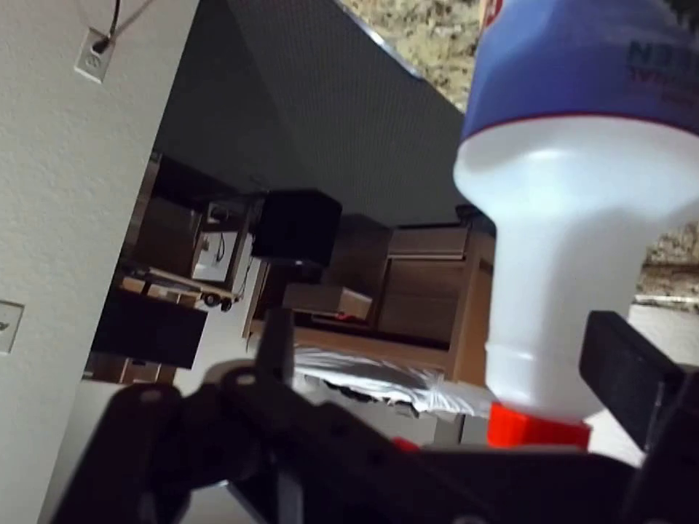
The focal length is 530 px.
[request] Work out how far point column 38, row 192 is from the camera's viewpoint. Give it in feet. A rough figure will do. Just the number.
[reply] 4
[request] Work out how far point column 448, row 360 is from the camera's viewpoint. Give it in feet. A rough figure will do. Just the number.
[reply] 10
[request] Work out how far point column 428, row 124 is from the camera's viewpoint. Give it in feet. A rough figure will do. Just the number.
[reply] 7
[request] Work out how far point column 28, row 294 is from the camera's viewpoint. Give it in feet. A rough figure will do. Just the number.
[reply] 4
